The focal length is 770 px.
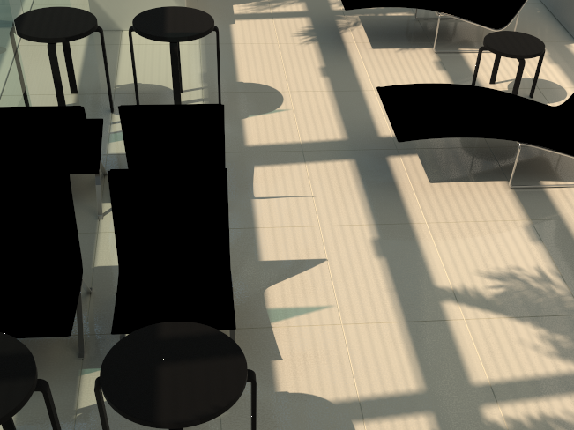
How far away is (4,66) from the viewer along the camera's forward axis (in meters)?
6.26

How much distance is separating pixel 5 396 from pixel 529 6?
8424 millimetres

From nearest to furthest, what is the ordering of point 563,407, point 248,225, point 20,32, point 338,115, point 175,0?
point 563,407 < point 248,225 < point 20,32 < point 338,115 < point 175,0

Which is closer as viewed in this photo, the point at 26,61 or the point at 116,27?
the point at 26,61

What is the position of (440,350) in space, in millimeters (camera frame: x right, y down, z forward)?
(972, 838, 4812)

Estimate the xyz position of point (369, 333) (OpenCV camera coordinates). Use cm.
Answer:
(53, 75, 493)

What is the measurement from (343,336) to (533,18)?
612 centimetres

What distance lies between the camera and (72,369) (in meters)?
4.56

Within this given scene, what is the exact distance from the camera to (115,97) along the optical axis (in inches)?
300

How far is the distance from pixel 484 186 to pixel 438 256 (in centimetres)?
111

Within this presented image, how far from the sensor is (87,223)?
19.3 ft

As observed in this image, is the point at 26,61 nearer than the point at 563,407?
No

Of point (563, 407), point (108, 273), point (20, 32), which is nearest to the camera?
point (563, 407)

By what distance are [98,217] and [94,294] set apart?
3.02ft

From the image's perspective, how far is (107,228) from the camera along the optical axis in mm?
5827

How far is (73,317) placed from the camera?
14.7 ft

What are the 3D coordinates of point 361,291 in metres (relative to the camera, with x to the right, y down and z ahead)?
(0.51, 0.51, 5.29)

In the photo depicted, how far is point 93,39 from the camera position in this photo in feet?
28.6

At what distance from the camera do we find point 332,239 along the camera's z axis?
228 inches

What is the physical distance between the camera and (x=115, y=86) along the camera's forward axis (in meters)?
7.82

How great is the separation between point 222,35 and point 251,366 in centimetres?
510

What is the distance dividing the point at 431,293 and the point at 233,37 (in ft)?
15.0
